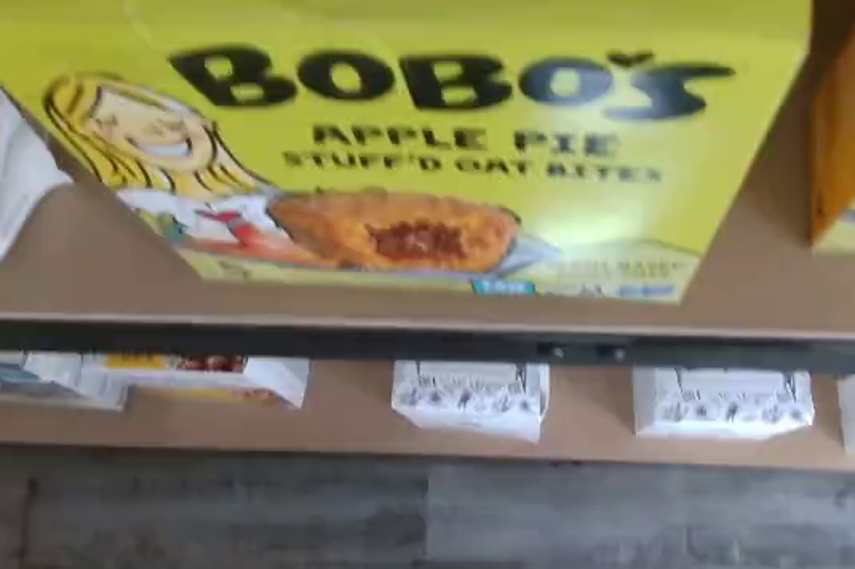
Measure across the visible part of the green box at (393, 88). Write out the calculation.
Real size ≈ 15.5 cm
Edges: (0, 88), (788, 88)
Size in pixels = 788 - 0 = 788 px
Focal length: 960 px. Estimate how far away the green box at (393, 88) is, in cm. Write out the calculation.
Depth = focal length × real size / size in pixels = 960 × 15.5 / 788 = 18.9 cm
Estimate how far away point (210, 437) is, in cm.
95.2
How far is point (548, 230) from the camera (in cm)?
25.2
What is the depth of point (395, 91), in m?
0.19
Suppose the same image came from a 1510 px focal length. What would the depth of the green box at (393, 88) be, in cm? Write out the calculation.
Depth = focal length × real size / size in pixels = 1510 × 15.5 / 788 = 29.7 cm
